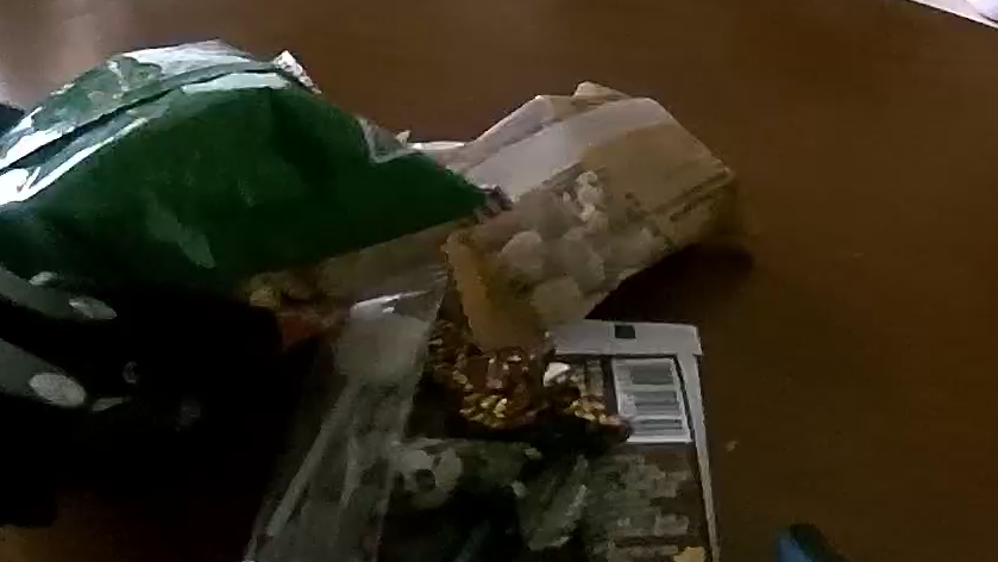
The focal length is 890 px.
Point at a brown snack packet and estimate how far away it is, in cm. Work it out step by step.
Pixel: (603, 183)
Edges: (512, 113), (620, 283)
Span in the image = sqrt((620 - 512)^2 + (283 - 113)^2) = 201 px
Physical span ≈ 4.6 cm
Depth = focal length * physical span / span in the image = 890 * 4.6 / 201 = 20.4 cm
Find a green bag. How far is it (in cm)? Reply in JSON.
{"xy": [180, 168], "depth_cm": 14.3}
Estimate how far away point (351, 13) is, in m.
0.32
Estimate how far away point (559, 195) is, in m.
0.19
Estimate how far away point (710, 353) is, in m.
0.21
